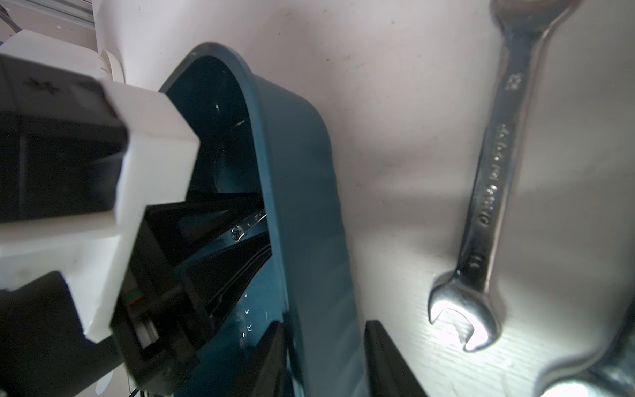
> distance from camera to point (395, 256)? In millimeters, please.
approximately 129 millimeters
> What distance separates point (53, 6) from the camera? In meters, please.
approximately 0.480 meters
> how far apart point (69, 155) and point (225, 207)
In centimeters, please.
approximately 10.5 centimeters
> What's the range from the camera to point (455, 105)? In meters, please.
approximately 0.104 meters
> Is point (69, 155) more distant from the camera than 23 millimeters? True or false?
true
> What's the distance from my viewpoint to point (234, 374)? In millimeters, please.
approximately 216 millimeters
